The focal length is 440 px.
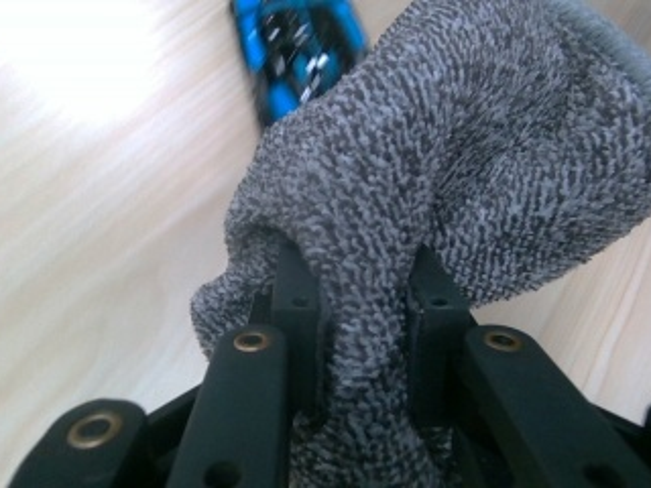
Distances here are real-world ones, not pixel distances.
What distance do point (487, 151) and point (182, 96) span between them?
18.9cm

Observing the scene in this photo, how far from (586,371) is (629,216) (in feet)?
0.339

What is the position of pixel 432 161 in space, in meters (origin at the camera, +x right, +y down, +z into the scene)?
(0.021, -0.016, 0.089)

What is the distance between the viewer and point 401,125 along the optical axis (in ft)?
0.282

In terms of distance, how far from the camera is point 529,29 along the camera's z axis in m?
0.096

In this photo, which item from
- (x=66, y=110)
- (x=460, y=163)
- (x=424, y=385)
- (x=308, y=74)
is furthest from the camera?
(x=66, y=110)

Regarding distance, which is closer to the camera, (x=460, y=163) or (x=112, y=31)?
(x=460, y=163)

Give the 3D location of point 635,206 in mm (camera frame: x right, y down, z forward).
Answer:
(70, -8, 102)

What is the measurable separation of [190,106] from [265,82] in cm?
5.3

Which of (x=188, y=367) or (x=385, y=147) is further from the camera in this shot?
(x=188, y=367)

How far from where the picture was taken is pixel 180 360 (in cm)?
17.5

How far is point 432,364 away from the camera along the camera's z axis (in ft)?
0.256

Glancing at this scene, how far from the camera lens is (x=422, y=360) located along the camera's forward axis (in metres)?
0.078

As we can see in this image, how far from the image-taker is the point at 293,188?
0.090 metres

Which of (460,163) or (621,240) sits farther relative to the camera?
(621,240)

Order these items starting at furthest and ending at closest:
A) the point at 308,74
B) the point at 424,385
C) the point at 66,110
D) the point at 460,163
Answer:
the point at 66,110 → the point at 308,74 → the point at 460,163 → the point at 424,385

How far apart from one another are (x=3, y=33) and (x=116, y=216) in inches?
6.26

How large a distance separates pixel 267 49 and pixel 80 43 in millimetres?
125

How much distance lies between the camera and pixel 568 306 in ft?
0.634

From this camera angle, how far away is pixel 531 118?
10.1 cm

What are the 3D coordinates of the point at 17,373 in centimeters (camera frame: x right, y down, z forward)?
(-12.3, 5.2, 17.0)

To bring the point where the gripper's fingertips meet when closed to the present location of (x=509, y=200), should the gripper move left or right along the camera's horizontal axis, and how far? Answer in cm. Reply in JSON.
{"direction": "right", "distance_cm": 3.7}

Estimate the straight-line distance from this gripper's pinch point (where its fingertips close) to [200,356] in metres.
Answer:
0.092

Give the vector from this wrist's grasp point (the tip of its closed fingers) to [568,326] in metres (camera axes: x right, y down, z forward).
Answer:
(0.097, 0.027, 0.075)

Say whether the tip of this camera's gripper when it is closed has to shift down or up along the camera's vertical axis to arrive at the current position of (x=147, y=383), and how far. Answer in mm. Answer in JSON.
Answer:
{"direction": "down", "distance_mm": 47}

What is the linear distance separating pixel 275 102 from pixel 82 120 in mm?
111

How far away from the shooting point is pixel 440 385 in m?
0.079
